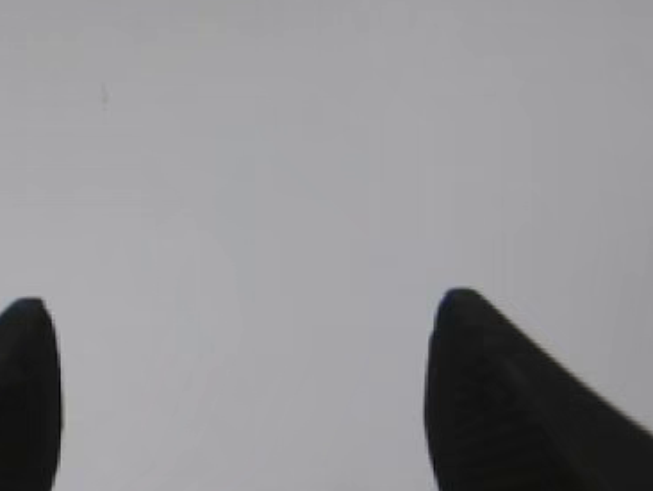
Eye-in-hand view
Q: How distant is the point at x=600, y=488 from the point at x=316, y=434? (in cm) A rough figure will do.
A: 28
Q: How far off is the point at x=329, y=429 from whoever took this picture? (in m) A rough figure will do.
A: 0.36
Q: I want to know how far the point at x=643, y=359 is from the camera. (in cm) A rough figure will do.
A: 40
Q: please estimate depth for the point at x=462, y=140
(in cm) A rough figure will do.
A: 45
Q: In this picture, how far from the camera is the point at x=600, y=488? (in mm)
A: 79
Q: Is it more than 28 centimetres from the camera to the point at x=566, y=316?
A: Yes
